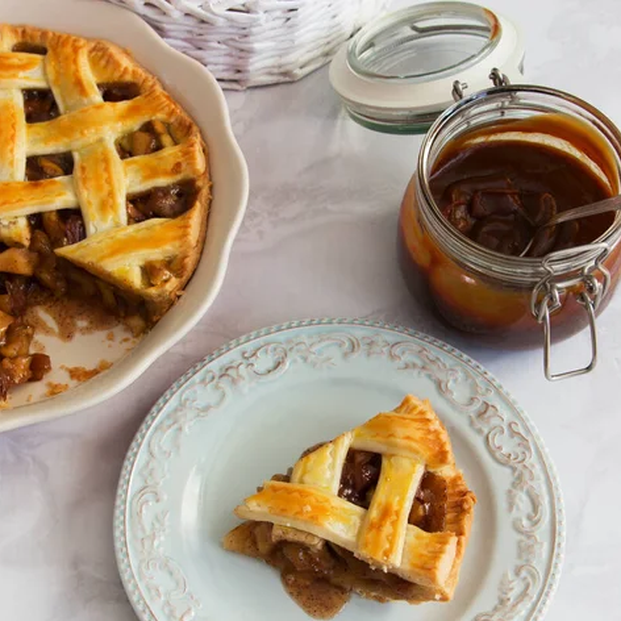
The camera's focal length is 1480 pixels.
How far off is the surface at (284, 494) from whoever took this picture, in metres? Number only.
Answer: 0.682
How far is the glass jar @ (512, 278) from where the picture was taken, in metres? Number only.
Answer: 0.682
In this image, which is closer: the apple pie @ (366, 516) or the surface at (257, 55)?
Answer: apple pie @ (366, 516)
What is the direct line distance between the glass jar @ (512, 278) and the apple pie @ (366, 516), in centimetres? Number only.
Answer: 12.8
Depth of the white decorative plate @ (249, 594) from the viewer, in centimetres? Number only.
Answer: 69.6
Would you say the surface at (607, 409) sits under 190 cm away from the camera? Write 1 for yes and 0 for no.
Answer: 1
